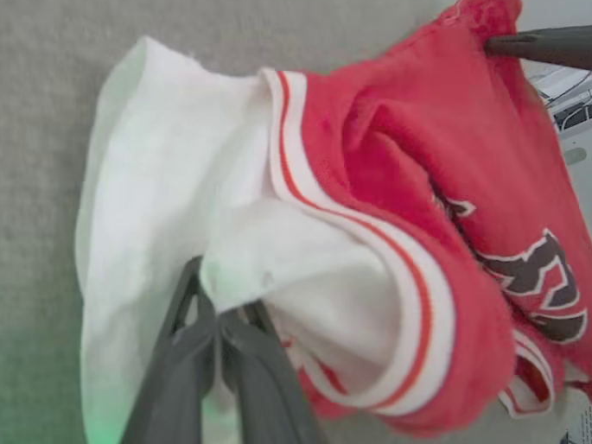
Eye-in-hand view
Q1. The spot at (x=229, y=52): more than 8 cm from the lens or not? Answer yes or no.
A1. Yes.

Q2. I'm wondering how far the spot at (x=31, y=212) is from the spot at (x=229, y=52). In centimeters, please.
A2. 9.2

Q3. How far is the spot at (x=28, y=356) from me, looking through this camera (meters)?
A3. 0.085

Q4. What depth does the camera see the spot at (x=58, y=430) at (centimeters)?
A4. 8.7

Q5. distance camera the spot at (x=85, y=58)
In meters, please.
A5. 0.110

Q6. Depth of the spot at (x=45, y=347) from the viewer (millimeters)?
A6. 88

